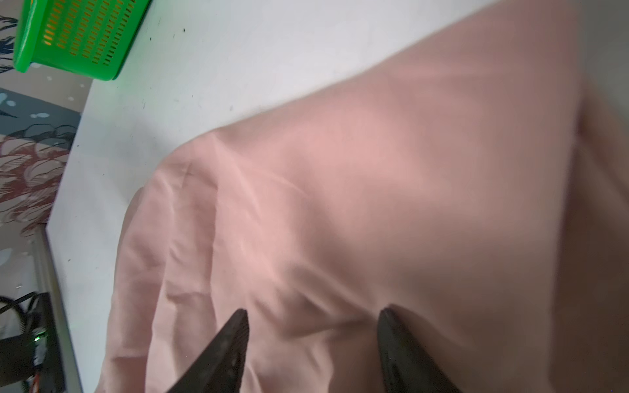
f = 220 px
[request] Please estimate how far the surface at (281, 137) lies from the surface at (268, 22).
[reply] Roughly 13cm in a straight line.
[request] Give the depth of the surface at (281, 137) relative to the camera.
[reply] It's about 13cm away.
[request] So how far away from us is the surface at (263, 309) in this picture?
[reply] Looks like 12cm.
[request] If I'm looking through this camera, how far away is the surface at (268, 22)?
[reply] 19cm.
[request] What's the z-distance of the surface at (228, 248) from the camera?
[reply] Roughly 14cm from the viewpoint.
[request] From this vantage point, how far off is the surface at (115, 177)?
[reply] It's roughly 32cm from the lens.
